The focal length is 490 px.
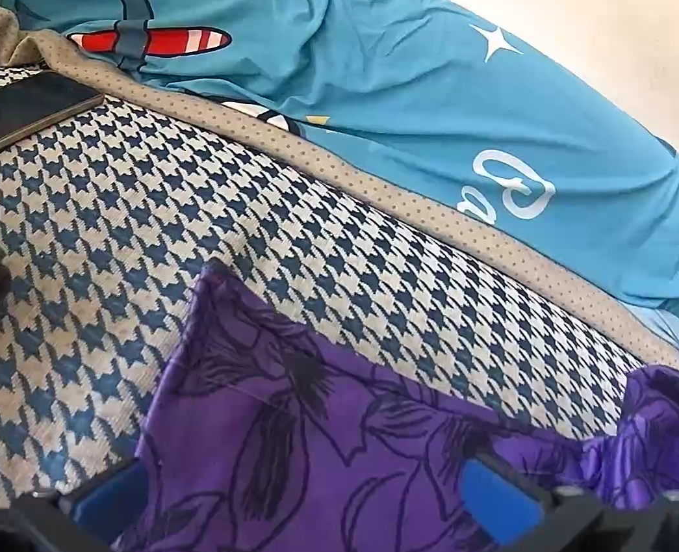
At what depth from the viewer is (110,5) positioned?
379 mm

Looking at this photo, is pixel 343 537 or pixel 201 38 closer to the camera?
pixel 343 537

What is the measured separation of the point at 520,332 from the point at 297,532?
0.785 feet

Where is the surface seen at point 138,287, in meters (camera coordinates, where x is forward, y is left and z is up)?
(0.243, 0.107, -0.004)

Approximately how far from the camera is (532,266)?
0.398 meters

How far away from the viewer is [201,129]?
1.253ft

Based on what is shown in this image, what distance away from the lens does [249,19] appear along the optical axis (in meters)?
0.379

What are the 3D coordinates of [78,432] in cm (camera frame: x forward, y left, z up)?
(17.1, 10.8, -6.2)

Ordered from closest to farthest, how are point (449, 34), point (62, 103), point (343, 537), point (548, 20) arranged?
point (343, 537) < point (62, 103) < point (449, 34) < point (548, 20)

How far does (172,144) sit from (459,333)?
9.91 inches

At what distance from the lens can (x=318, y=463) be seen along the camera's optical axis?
19.8 centimetres

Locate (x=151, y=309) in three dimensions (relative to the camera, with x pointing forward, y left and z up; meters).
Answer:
(0.233, 0.095, -0.015)

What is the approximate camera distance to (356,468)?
204mm

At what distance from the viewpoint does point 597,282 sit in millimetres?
414

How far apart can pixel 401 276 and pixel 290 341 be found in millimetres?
132

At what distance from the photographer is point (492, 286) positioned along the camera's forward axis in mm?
376

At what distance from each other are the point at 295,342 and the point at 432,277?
0.154m

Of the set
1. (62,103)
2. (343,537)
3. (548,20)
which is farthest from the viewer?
(548,20)

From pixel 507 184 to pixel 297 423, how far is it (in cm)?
29.3

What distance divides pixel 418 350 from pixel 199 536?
179 millimetres

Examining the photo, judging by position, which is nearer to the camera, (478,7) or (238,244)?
(238,244)

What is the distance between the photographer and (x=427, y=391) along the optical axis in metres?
0.243

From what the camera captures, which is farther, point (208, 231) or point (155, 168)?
point (155, 168)
